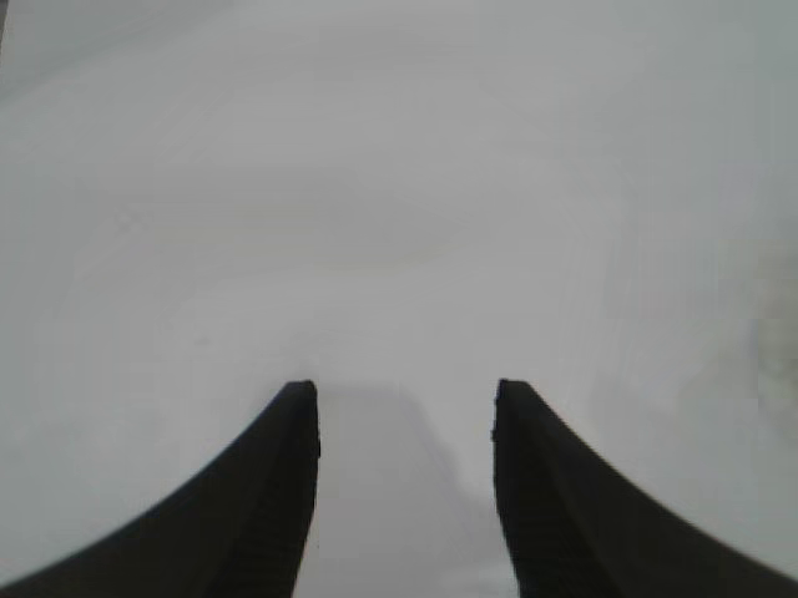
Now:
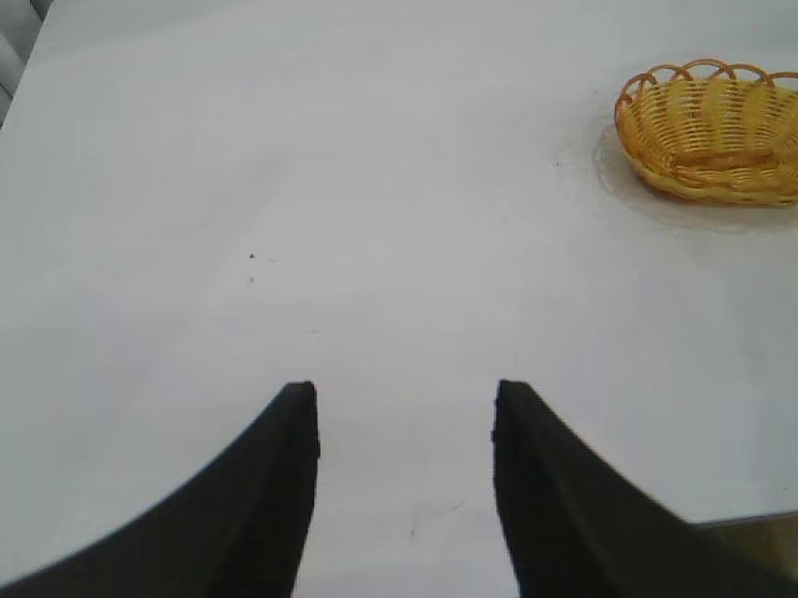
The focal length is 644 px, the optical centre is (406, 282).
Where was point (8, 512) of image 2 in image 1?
out of view
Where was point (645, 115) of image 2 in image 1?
out of view
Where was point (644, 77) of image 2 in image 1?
out of view
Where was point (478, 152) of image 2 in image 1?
[646, 313]
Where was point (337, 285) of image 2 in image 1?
[443, 551]
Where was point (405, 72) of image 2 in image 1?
[540, 140]
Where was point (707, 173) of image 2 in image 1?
out of view
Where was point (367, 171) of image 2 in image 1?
[482, 338]
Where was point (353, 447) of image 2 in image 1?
out of view
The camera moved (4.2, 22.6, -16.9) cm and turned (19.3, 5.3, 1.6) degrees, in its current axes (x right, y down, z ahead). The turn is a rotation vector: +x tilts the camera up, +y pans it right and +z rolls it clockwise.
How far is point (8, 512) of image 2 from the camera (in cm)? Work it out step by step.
In image 1: out of view, so can't triangulate
Depth ≈ 34.6 cm
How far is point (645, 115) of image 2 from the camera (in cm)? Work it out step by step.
In image 1: out of view, so can't triangulate
Depth ≈ 47.4 cm
